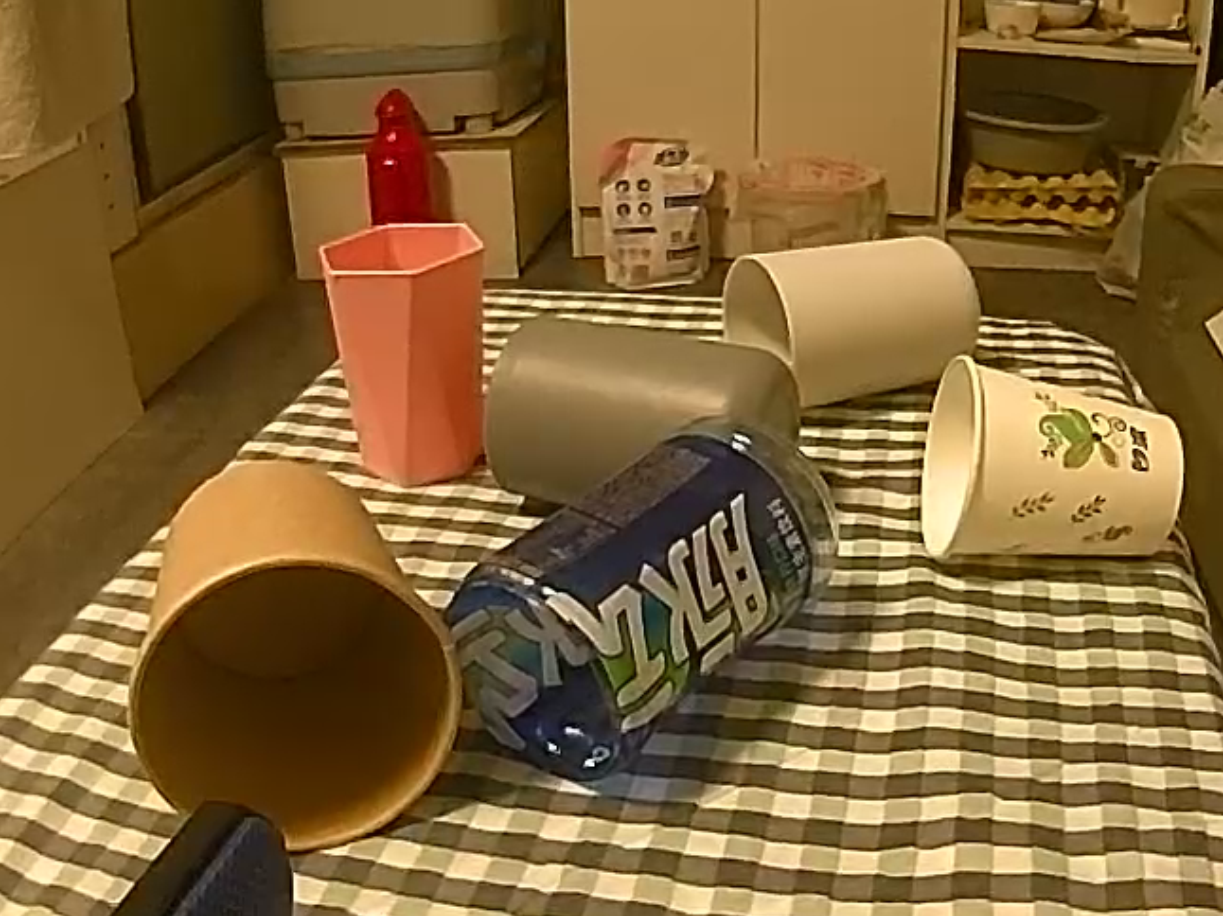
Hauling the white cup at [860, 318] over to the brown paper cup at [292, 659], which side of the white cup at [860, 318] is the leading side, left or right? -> left
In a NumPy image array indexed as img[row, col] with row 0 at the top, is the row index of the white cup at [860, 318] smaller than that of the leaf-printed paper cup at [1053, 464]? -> yes
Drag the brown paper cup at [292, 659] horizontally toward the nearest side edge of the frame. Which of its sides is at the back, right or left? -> right
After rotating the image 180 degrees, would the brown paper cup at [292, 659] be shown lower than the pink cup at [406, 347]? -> no
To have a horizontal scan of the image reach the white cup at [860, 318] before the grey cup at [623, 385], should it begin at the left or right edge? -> right
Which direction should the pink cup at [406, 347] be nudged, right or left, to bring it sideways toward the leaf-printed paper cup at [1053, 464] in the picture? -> right
